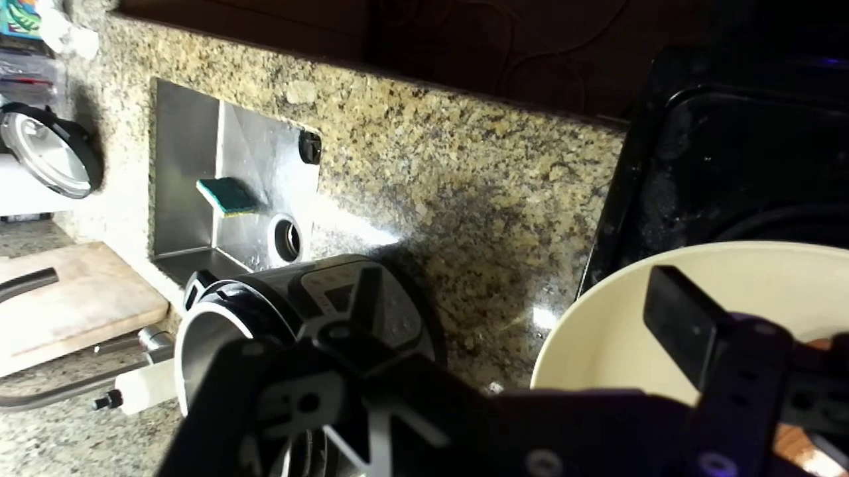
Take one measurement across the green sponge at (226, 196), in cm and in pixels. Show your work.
Physical size: about 10.0 cm
Edge pixels: (205, 198), (255, 194)
Apparent size = sqrt((255 - 205)^2 + (198 - 194)^2) = 50 px
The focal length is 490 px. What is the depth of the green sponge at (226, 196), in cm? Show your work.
Distance = focal length * physical size / apparent size = 490 * 10.0 / 50 = 98.0 cm
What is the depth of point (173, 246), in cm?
109.0
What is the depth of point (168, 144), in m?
1.001
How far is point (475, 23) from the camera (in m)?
1.453
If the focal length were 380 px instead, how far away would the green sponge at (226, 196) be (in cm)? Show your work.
Distance = focal length * physical size / apparent size = 380 * 10.0 / 50 = 76.0 cm
